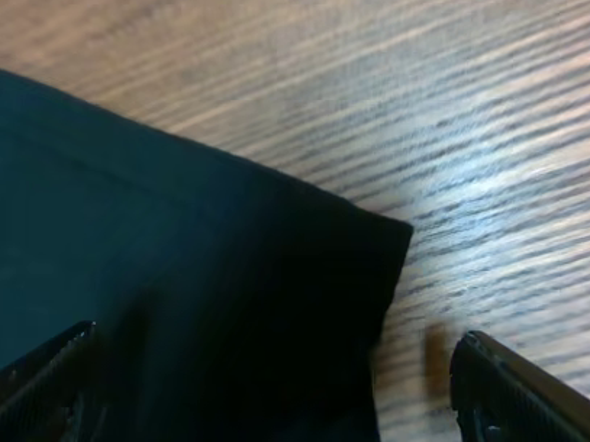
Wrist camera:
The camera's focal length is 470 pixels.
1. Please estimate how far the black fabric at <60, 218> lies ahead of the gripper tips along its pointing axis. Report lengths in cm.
4.6 cm
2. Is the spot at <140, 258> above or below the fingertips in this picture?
above
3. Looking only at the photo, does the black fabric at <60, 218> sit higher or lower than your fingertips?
higher
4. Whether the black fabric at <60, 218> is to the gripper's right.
no
